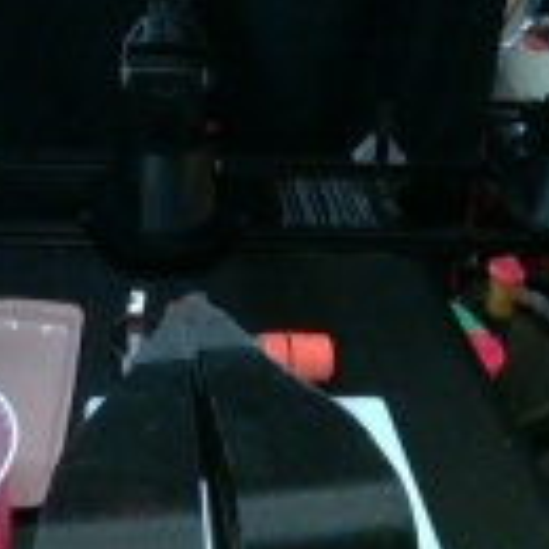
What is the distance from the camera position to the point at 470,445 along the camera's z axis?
573mm

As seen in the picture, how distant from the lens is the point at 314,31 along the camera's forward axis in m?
0.93

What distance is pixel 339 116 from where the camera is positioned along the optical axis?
3.220 ft

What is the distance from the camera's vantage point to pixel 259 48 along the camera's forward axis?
36.80 inches

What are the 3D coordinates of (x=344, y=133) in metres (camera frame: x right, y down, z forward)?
(0.100, -0.156, 0.991)

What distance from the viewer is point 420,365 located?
63.5 centimetres

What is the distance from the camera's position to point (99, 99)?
3.139 feet

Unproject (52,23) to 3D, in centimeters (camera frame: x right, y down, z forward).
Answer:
(-31.7, -27.1, 90.7)

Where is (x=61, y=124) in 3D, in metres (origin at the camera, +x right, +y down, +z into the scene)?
(-0.321, -0.170, 0.963)

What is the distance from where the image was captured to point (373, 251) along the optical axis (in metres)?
0.76

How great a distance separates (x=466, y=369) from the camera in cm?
64.1

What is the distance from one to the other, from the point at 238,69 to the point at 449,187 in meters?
0.31

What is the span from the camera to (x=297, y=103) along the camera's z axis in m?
0.97
